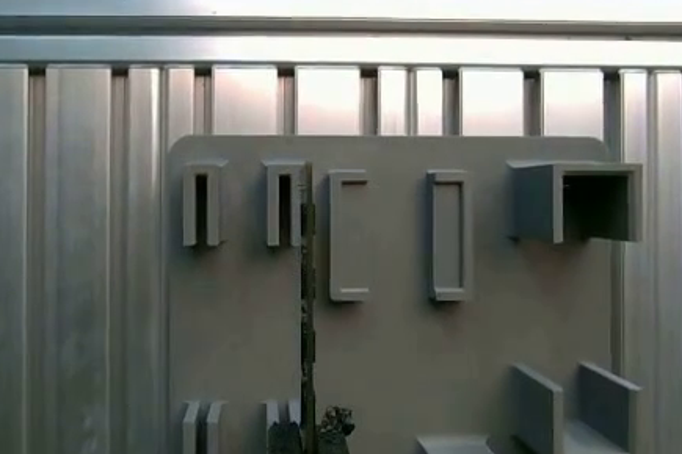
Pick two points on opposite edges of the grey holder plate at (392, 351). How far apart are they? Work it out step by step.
Real size ≈ 20.7 cm
Edge pixels: (170, 297), (608, 338)
Size in pixels = √((608 - 170)² + (338 - 297)²) = 440 px
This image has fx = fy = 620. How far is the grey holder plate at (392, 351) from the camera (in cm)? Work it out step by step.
Depth = focal length × real size / size in pixels = 620 × 20.7 / 440 = 29.2 cm
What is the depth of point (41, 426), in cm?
29.2
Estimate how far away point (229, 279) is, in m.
0.288
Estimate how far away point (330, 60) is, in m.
0.296
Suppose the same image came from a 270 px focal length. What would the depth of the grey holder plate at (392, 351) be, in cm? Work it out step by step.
Depth = focal length × real size / size in pixels = 270 × 20.7 / 440 = 12.7 cm
